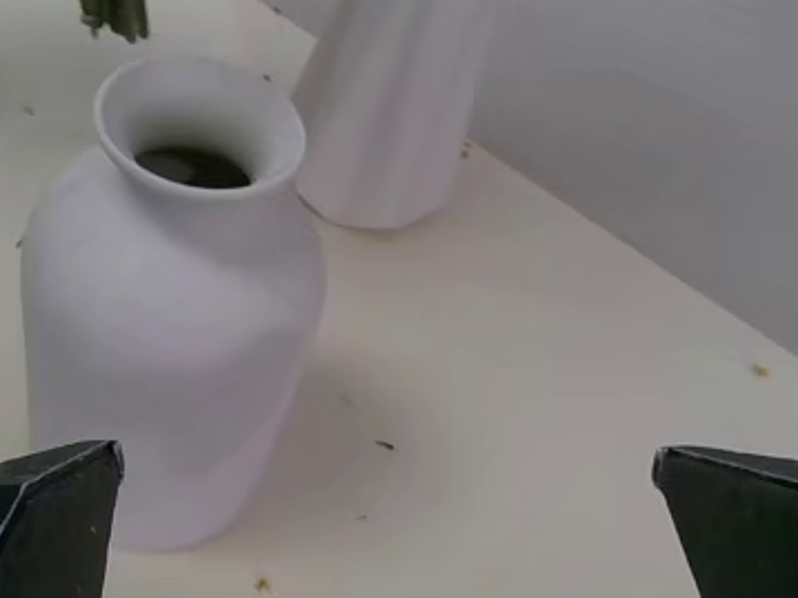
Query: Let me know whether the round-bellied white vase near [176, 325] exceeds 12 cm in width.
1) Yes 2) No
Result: 2
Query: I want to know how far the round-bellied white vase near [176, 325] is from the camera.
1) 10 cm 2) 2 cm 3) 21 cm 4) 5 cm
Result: 3
